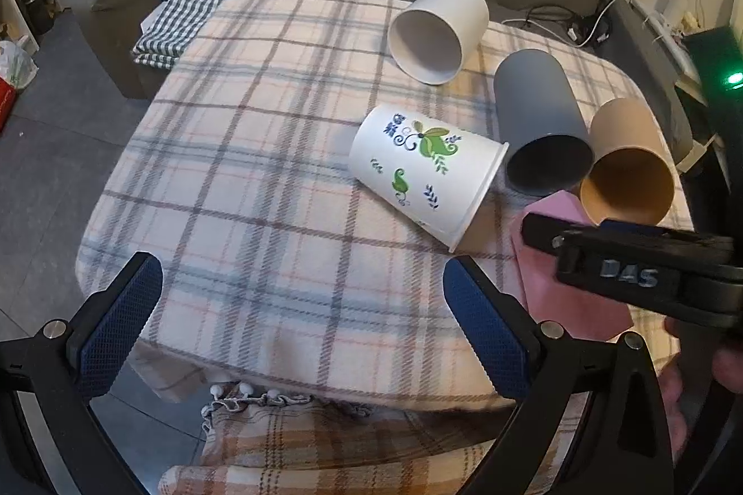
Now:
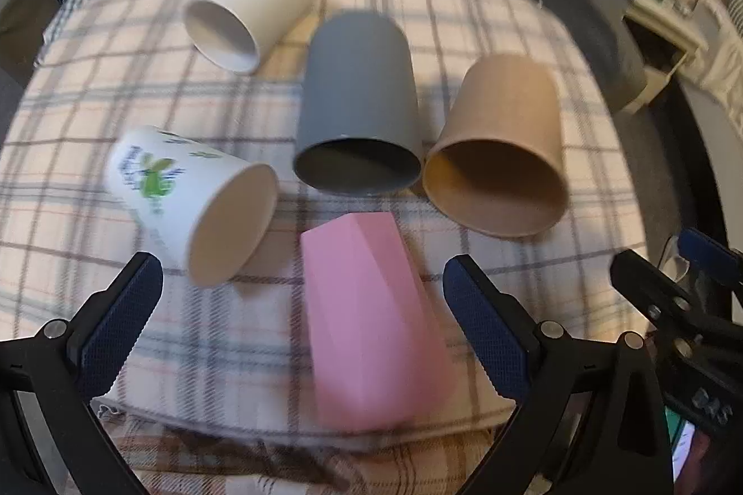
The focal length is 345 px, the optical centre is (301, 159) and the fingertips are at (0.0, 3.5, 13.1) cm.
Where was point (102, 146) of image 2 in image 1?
[298, 120]
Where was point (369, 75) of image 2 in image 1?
[560, 97]
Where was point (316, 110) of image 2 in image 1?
[521, 116]
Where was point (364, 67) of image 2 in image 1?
[555, 91]
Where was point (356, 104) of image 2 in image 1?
[560, 115]
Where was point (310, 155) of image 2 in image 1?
[523, 150]
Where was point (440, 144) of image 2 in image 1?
[601, 154]
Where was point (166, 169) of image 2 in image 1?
[445, 135]
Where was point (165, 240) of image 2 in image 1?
[443, 196]
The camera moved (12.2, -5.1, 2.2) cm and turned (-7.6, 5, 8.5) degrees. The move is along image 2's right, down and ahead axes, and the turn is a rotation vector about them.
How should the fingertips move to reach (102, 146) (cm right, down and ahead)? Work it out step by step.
Same point in image 1: (298, 120)
Lens distortion: too large to triangulate
Depth: about 23.4 cm
Right of the camera: about -15.4 cm
Down from the camera: about -1.0 cm
From the fingertips = (right, down, depth) - fingertips = (-15.4, -1.0, 23.4) - (0.0, 3.5, 13.1) = (-15.4, -4.5, 10.3) cm
Is that point where the fingertips would close? no
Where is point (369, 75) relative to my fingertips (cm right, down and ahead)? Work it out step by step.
Same point in image 1: (560, 97)
Lens distortion: too large to triangulate
Depth: about 17.5 cm
Right of the camera: about 3.6 cm
Down from the camera: about -4.4 cm
From the fingertips = (right, down, depth) - fingertips = (3.6, -4.4, 17.5) - (0.0, 3.5, 13.1) = (3.6, -7.9, 4.4) cm
Is that point where the fingertips would close? no
